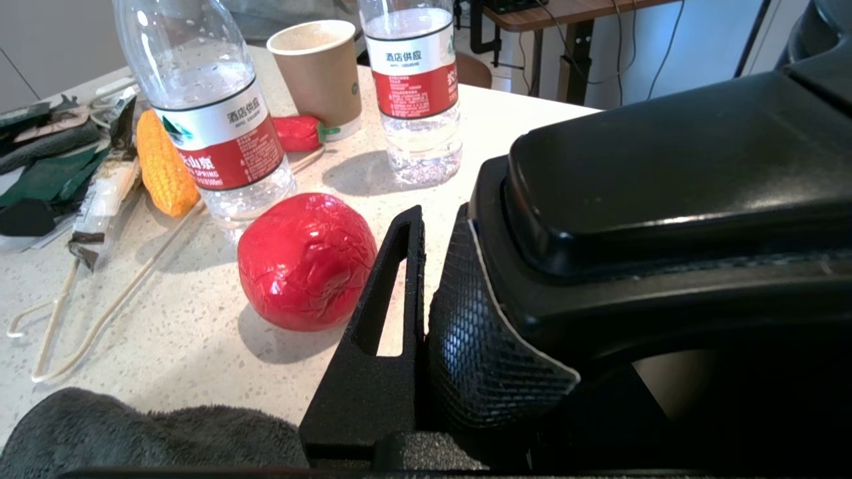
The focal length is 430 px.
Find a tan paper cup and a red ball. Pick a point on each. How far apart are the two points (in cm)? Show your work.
Tan paper cup: at (311, 47), depth ≈ 39.4 cm
Red ball: at (306, 250), depth ≈ 22.7 cm
Offset in the image plane ≈ 19.0 cm
Depth offset = 39.4 − 22.7 = 16.7 cm
Distance = √(offset in the image plane² + depth offset²) = √(19.0² + 16.7²) = 25.3 cm
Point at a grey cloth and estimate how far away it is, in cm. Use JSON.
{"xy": [81, 430], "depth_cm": 18.4}
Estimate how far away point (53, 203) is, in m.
0.371
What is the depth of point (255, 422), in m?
0.196
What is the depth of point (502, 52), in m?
1.009
